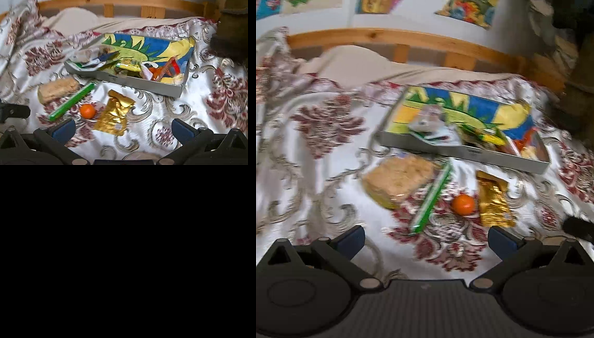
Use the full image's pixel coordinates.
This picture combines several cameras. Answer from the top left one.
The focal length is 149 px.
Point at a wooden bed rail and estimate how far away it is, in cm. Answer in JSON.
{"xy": [122, 1], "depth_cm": 65.2}
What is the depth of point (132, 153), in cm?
23.0
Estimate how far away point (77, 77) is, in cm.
42.3
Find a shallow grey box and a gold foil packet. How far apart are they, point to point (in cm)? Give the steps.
Shallow grey box: pixel (133, 84), depth ~ 34.7 cm
Gold foil packet: pixel (115, 114), depth ~ 30.3 cm
Difference in the image plane ~ 7.5 cm
Depth difference = 34.7 - 30.3 = 4.4 cm
Total distance = sqrt(difference in the image plane**2 + depth difference**2) = sqrt(7.5**2 + 4.4**2) = 8.7 cm
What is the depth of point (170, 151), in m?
0.232
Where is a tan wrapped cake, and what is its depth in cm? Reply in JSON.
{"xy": [58, 87], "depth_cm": 33.6}
